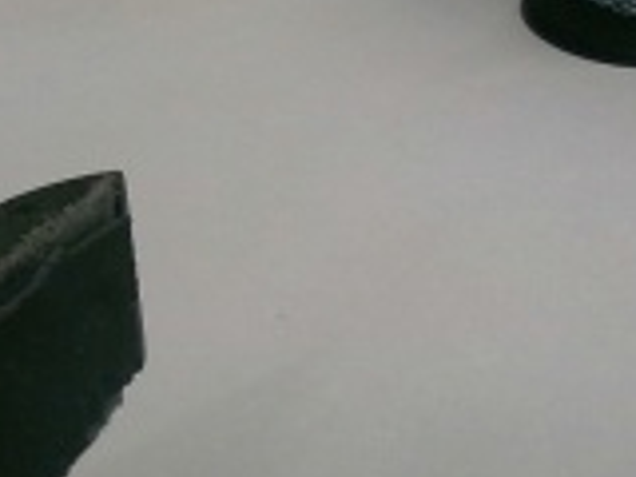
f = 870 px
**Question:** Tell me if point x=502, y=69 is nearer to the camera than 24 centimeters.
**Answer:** No.

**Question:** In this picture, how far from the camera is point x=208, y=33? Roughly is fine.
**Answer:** 32 centimeters.

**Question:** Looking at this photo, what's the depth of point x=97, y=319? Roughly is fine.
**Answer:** 8 centimeters.

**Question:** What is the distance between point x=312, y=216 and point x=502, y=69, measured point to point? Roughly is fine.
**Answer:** 10 centimeters.

